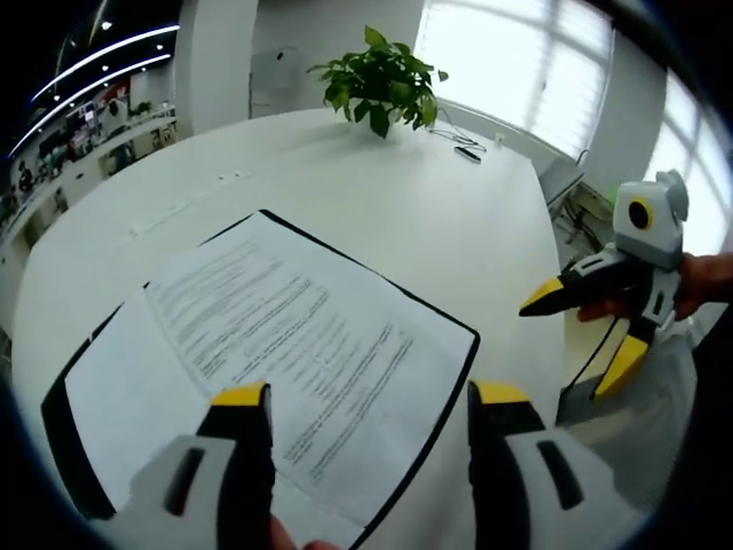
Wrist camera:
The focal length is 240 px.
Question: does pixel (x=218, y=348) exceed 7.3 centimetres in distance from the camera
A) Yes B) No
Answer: A) Yes

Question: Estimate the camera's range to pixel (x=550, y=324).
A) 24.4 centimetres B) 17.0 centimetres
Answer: A) 24.4 centimetres

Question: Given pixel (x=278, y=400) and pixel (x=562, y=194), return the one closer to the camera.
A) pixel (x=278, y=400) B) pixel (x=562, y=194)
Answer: A) pixel (x=278, y=400)

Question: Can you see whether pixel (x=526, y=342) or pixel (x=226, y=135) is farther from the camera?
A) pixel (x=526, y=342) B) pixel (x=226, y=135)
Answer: B) pixel (x=226, y=135)

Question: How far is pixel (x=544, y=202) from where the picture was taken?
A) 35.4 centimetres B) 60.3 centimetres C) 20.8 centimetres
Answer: B) 60.3 centimetres

